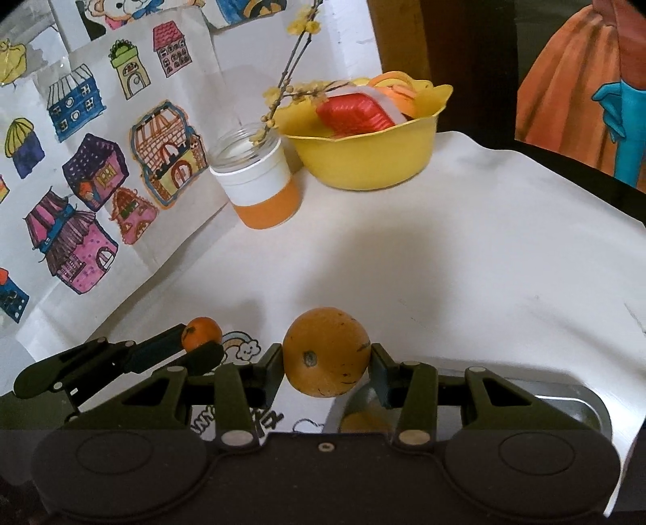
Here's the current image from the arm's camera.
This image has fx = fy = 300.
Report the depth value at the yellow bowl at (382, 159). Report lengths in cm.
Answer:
It's roughly 28.2 cm from the lens.
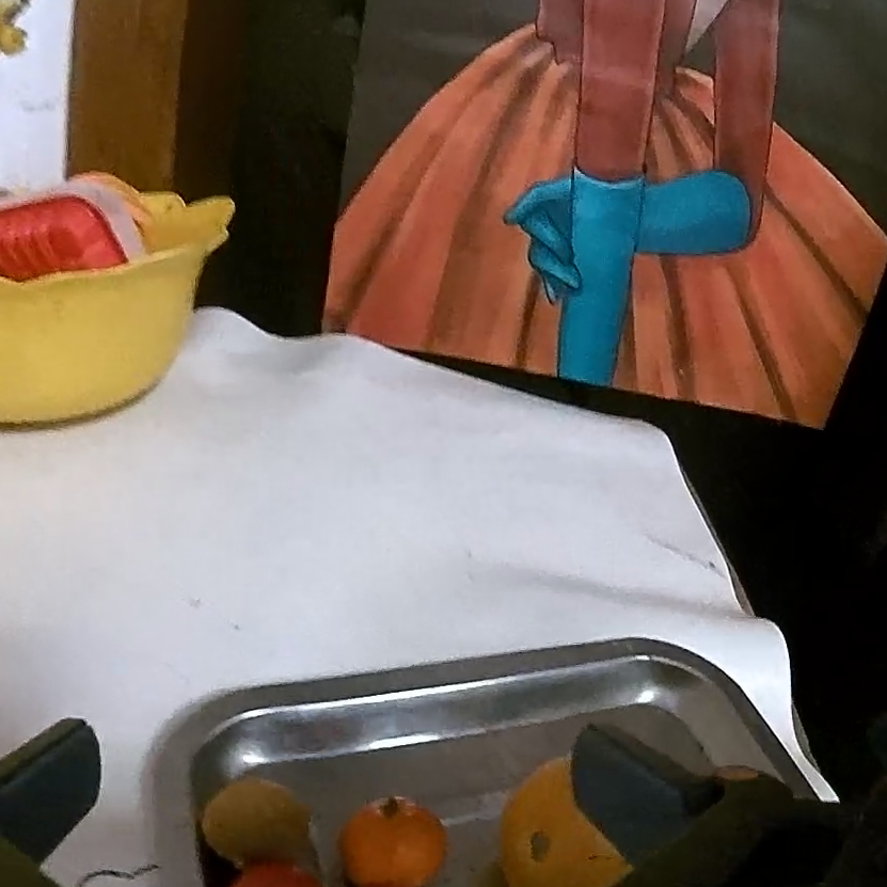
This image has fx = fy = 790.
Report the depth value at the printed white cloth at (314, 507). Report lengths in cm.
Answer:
It's roughly 36.7 cm from the lens.
